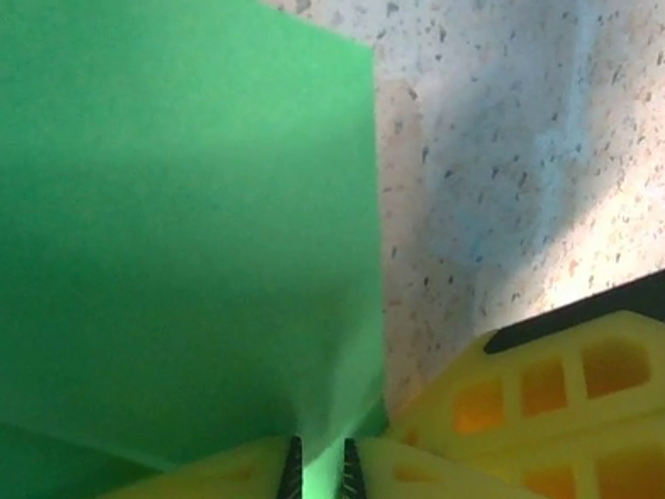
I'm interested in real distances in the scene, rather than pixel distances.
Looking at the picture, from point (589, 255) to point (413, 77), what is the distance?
103 mm

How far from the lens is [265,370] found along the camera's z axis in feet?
0.278

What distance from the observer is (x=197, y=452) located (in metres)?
0.082

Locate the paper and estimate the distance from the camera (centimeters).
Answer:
(77, 160), 5.7 centimeters

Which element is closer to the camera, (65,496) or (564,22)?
(65,496)

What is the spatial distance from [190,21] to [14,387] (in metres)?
0.038

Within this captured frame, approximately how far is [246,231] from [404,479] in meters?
0.034

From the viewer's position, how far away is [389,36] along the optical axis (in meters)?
0.093

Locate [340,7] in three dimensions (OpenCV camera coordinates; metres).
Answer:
(0.001, -0.031, 0.085)

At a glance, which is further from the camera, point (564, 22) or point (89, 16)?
point (564, 22)

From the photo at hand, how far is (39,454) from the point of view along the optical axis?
6.6 centimetres

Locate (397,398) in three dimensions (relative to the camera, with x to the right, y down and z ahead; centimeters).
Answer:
(1.2, 2.8, 12.6)

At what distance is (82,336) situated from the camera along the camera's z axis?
0.064m

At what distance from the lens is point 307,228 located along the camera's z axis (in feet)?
0.264

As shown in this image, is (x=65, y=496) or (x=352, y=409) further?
(x=352, y=409)

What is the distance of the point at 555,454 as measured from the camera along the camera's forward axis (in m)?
0.098

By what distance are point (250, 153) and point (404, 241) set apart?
4.8cm

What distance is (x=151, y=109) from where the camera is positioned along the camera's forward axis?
60 mm
